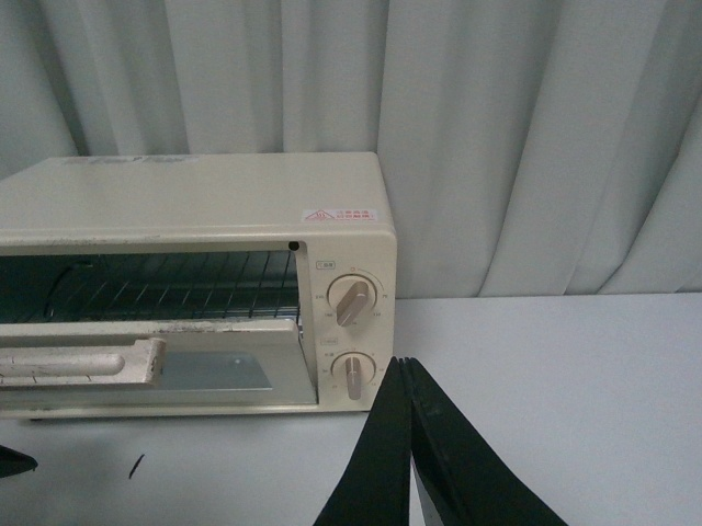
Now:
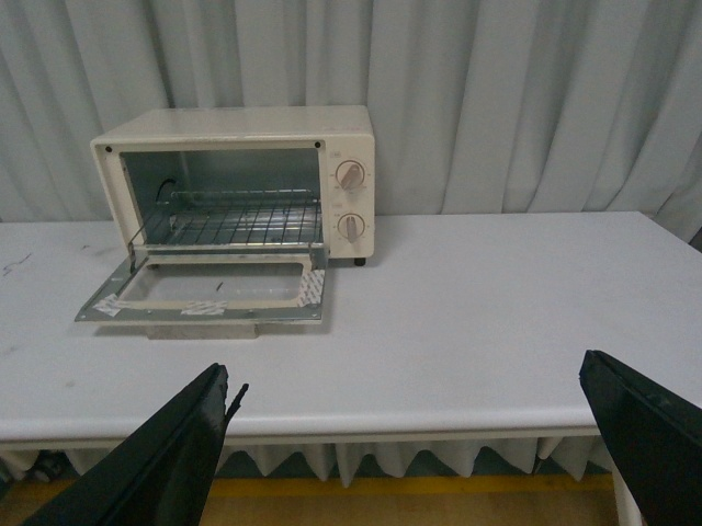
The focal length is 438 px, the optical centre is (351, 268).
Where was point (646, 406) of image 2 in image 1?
on the gripper
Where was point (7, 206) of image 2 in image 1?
out of view
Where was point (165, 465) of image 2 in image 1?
on the gripper
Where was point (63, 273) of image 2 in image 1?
hidden
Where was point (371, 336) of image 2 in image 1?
hidden
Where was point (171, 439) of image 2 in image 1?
on the gripper
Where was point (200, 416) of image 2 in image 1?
on the gripper
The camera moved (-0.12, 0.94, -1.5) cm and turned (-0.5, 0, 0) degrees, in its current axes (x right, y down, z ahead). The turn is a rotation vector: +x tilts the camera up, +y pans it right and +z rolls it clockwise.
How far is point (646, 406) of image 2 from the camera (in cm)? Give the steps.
In image 1: it moves with the camera, so can't triangulate
Depth by eye ≈ 7.9 cm
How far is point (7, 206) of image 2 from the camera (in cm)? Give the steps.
In image 1: out of view, so can't triangulate
Depth by eye ≈ 79.3 cm
